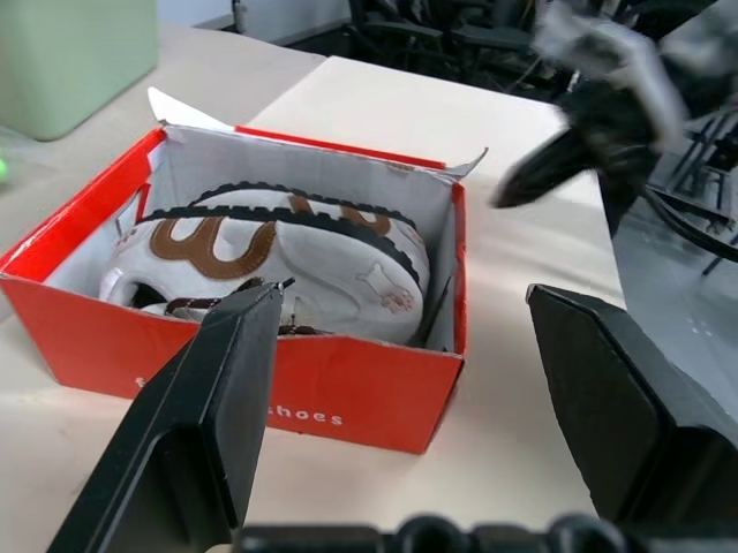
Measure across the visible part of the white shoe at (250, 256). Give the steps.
True size ≈ 15.8 cm
Edge pixels: (119, 241), (427, 277)
Size in pixels = sqrt((427 - 119)^2 + (277 - 241)^2) = 310 px
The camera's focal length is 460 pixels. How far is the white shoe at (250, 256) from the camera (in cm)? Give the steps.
Depth = focal length * true size / size in pixels = 460 * 15.8 / 310 = 23.4 cm
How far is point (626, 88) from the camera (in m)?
0.214
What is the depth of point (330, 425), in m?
0.226
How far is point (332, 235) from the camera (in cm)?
22.0
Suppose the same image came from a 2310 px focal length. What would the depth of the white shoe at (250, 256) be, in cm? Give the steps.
Depth = focal length * true size / size in pixels = 2310 * 15.8 / 310 = 117.7 cm
